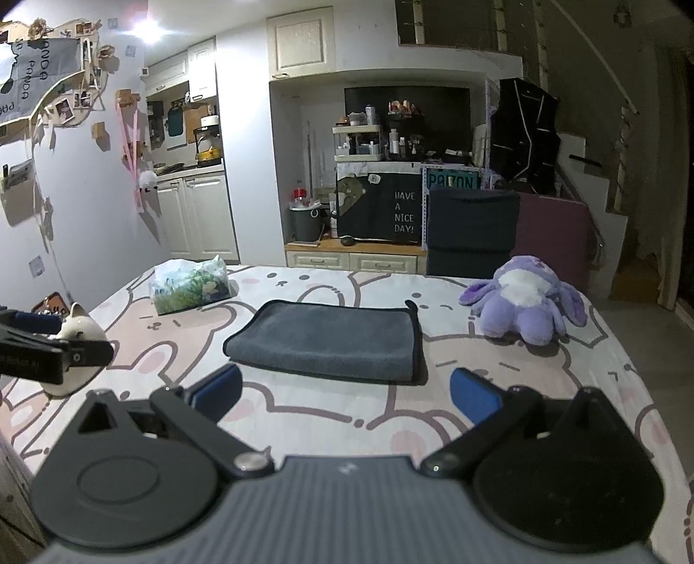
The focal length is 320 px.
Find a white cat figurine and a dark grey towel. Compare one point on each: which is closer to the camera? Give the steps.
White cat figurine: pixel (78, 326), depth ≈ 41.8 cm
Dark grey towel: pixel (312, 339), depth ≈ 51.0 cm
Compare the depths: 41.8 < 51.0
Closer to the camera: white cat figurine
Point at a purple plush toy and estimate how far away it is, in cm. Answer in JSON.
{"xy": [526, 300], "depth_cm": 47.2}
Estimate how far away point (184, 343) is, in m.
0.528
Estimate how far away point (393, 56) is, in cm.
155.3
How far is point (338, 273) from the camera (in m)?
0.750
